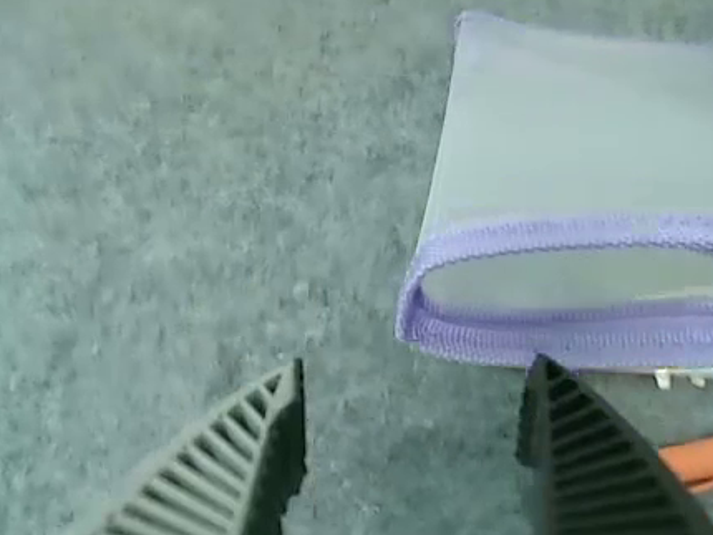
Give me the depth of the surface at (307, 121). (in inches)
13.3 in
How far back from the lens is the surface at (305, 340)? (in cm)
28.1 cm
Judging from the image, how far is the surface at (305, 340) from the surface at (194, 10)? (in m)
0.191 m
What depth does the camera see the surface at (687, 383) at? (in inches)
10.8 in
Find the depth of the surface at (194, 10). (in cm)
37.4 cm
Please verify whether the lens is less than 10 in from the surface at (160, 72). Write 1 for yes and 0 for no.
0
